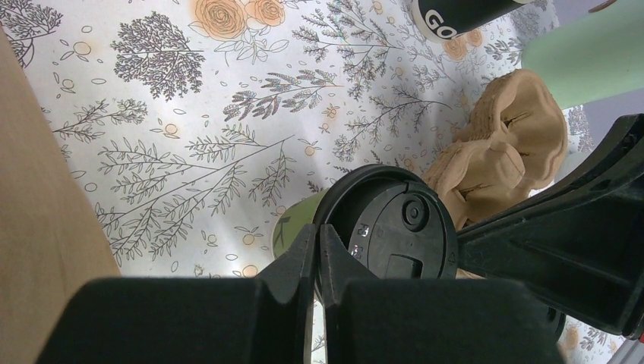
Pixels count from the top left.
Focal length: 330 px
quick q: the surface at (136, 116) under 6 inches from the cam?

No.

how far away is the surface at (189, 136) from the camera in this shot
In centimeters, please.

I'd say 23.5 centimeters.

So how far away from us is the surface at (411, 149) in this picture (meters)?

0.328 meters from the camera.

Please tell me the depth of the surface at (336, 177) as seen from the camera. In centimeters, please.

28.6 centimeters or so.

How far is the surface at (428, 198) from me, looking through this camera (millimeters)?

168 millimeters, roughly.

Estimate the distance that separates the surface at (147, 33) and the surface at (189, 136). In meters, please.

Roughly 0.077 meters in a straight line.

